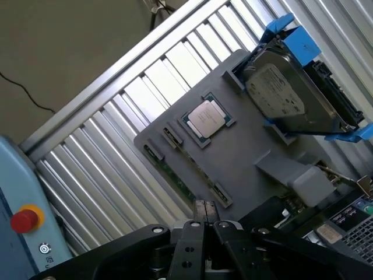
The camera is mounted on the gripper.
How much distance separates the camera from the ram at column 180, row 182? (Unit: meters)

0.331 metres

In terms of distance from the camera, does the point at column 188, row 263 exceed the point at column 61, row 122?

No

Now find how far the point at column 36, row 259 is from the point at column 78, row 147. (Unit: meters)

0.169 metres

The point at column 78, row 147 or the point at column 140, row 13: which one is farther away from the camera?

The point at column 140, row 13

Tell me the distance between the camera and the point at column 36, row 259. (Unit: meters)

0.322 metres

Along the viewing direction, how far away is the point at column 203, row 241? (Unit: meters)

0.092 metres

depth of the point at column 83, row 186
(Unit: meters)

0.357 metres

